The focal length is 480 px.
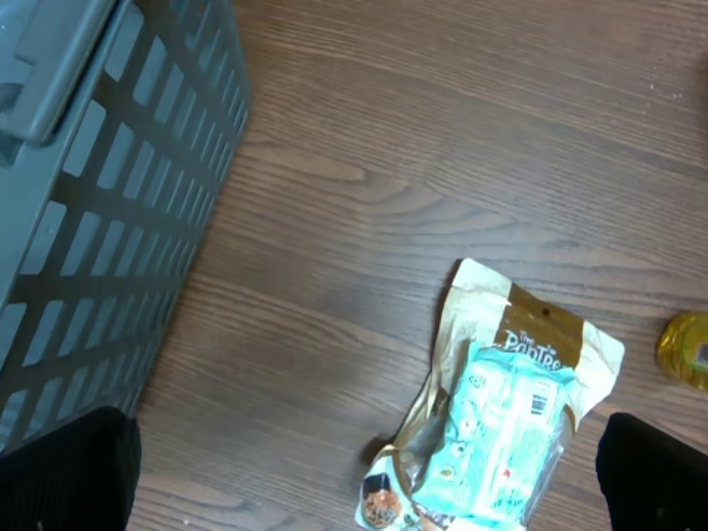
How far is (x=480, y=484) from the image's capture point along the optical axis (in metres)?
0.338

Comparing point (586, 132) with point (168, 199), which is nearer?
point (168, 199)

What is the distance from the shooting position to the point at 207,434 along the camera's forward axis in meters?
0.388

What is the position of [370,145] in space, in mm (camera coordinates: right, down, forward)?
(14, -101, 402)

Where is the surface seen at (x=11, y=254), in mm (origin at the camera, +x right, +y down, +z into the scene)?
(-101, -3, 141)

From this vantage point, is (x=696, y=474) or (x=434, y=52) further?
(x=434, y=52)

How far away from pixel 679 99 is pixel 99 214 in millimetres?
451

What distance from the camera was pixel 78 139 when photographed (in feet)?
0.542

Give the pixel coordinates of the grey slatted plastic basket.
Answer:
(65, 192)

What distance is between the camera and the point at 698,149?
40.0 cm

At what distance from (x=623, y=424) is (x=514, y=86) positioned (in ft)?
1.231

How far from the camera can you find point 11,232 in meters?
0.141

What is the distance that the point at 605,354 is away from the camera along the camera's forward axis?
0.384 m

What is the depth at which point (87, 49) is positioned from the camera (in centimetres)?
13.6

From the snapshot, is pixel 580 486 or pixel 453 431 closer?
pixel 453 431

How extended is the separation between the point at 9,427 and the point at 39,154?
118 mm

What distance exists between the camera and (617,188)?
0.399m

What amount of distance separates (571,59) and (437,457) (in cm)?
34.5
